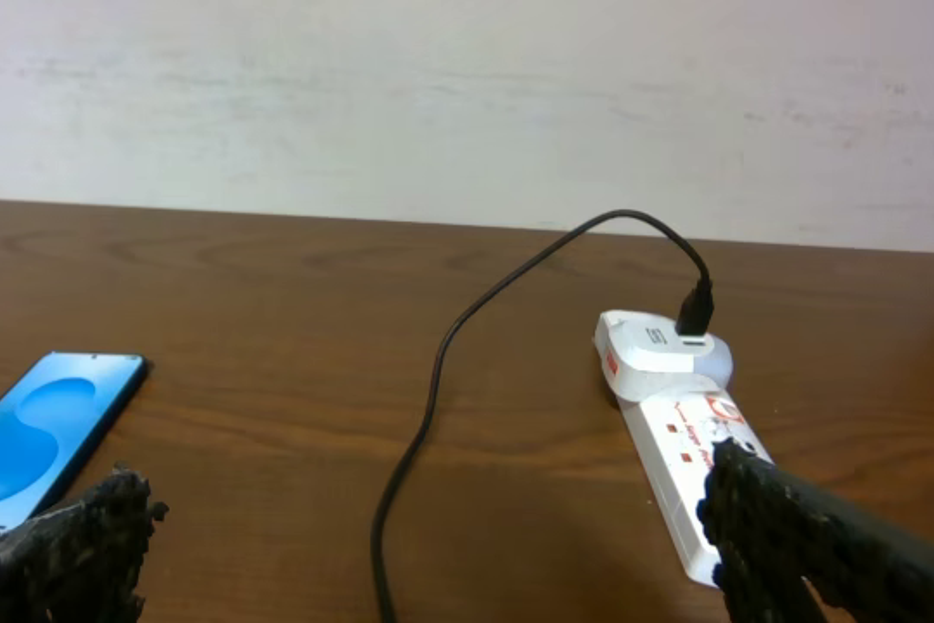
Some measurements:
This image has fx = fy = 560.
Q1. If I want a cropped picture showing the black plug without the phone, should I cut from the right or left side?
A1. left

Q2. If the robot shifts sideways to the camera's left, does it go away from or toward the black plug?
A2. away from

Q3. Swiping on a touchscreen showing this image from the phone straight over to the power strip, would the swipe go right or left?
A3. right

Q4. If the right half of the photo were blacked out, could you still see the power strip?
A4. no

